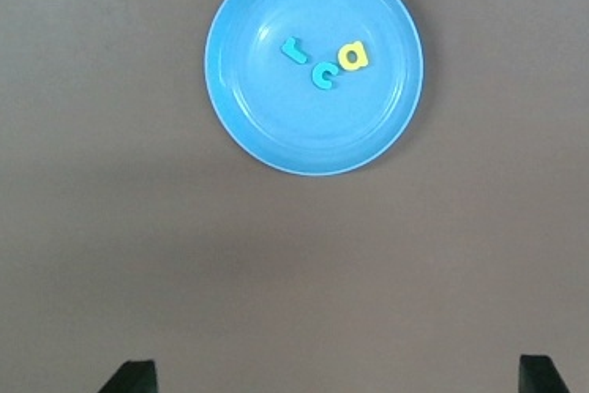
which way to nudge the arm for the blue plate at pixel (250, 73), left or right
left
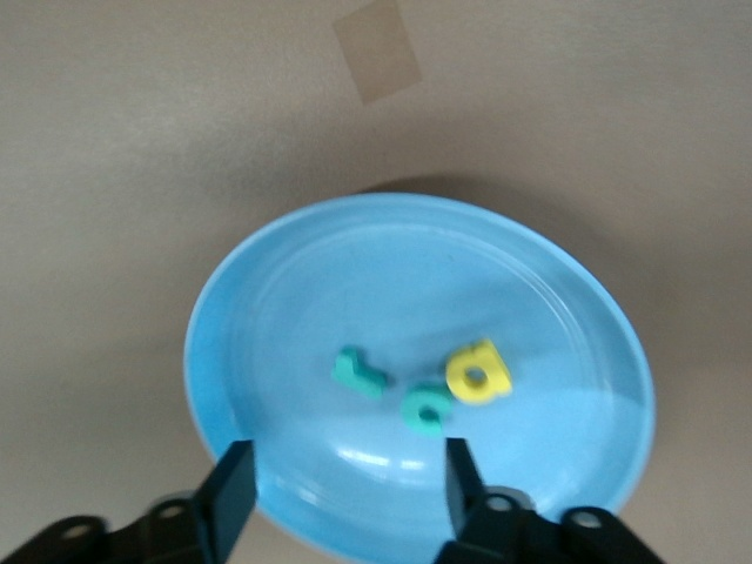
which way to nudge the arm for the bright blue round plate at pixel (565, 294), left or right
right
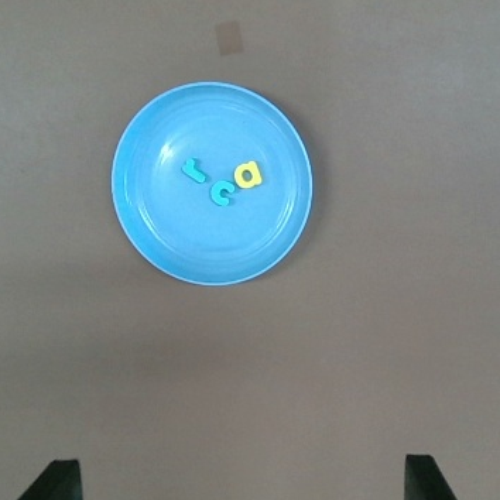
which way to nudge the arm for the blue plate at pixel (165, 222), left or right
left
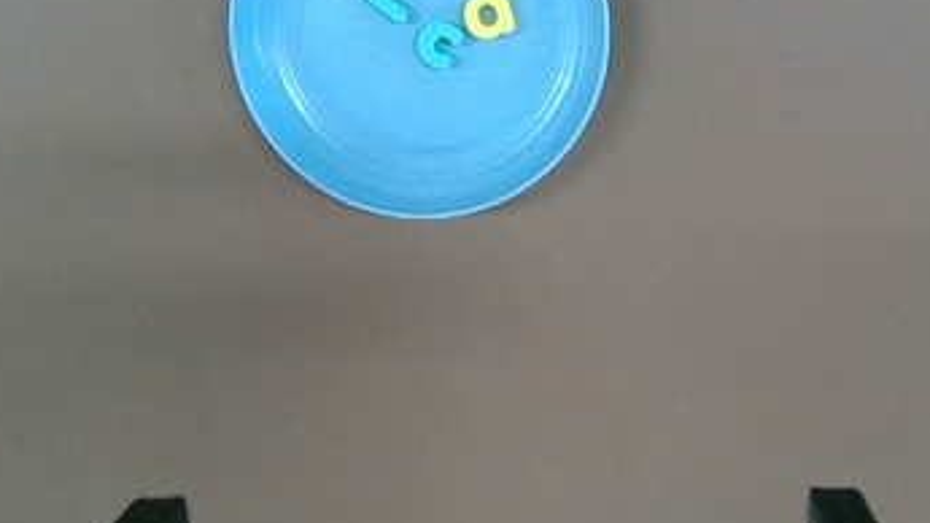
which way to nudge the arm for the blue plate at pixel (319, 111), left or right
left
